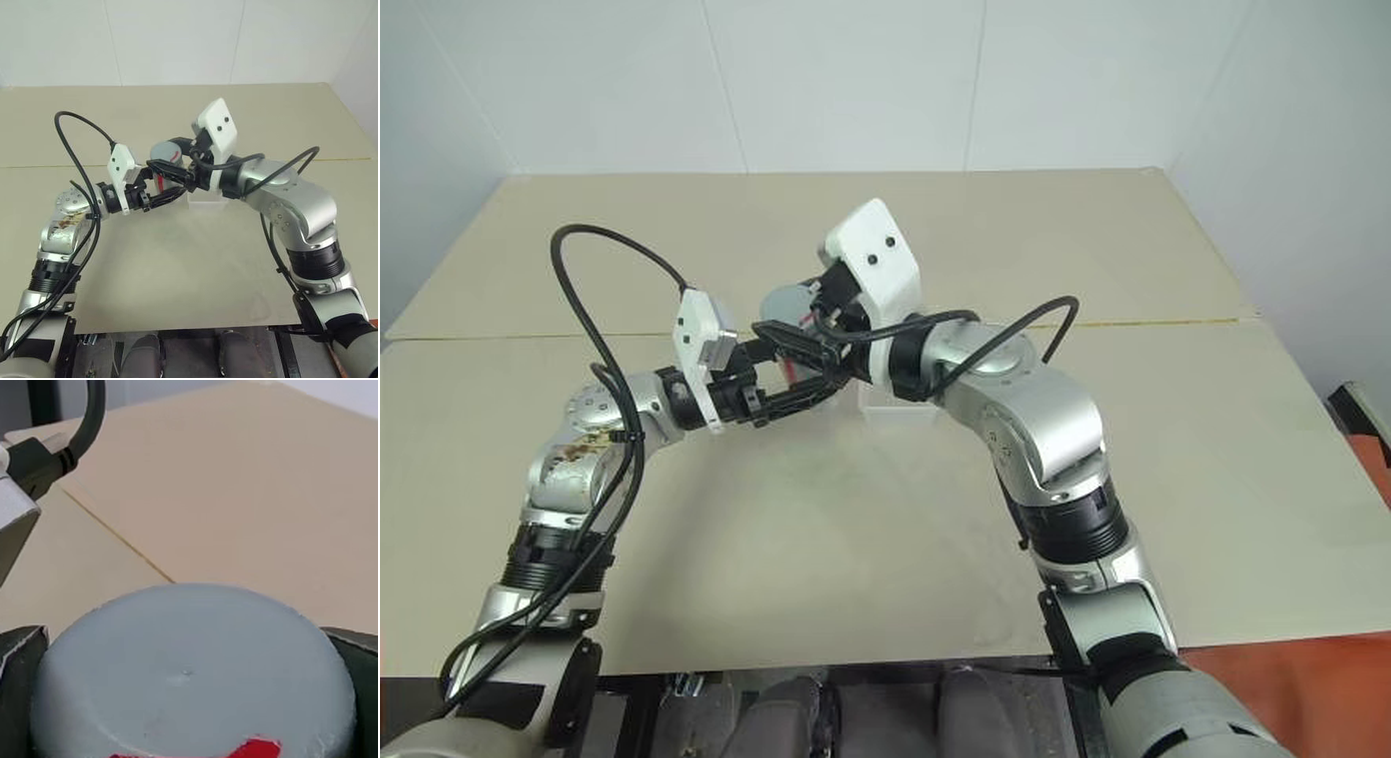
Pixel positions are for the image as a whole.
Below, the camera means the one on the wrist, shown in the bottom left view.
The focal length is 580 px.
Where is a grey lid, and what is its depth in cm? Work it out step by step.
Location: (194, 696)
Edge pixels: (32, 724), (354, 724)
Size in pixels = 354 - 32 = 322 px
Physical size: about 4.4 cm
Distance = focal length * physical size / size in pixels = 580 * 4.4 / 322 = 7.9 cm
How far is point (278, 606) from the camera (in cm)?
9.3
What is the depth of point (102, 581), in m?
0.430
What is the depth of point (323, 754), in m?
0.072
